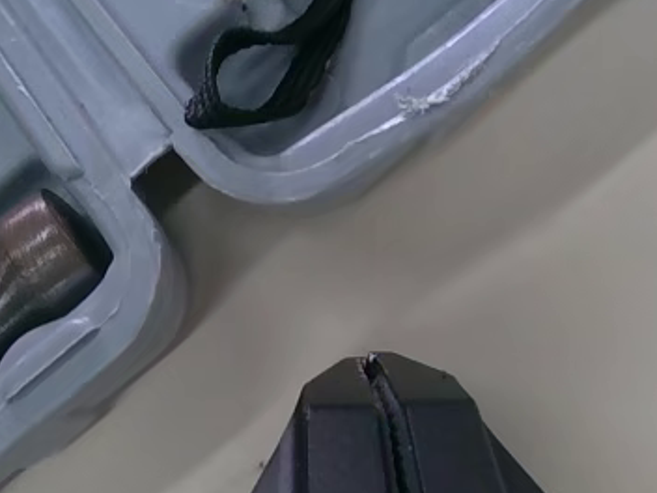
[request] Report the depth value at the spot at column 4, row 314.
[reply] around 10.3cm
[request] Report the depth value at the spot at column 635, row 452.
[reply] around 9.9cm
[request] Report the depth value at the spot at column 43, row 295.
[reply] around 10.3cm
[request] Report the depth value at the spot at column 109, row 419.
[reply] around 11.4cm
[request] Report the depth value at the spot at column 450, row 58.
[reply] around 9.9cm
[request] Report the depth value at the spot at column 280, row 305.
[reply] around 11.2cm
